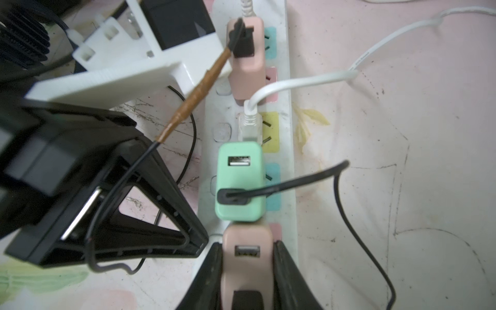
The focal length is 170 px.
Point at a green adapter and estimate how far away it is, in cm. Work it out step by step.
Position in the image: (240, 162)
Edges: (216, 180), (264, 182)
Span in the image = √((264 - 216)² + (182 - 180)²) = 48 px
Physical span ≈ 2.5 cm
Distance = focal length × physical span / span in the image = 170 × 2.5 / 48 = 8.9 cm
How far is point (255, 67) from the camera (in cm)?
11.6
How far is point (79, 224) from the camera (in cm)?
8.3
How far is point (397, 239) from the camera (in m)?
0.144
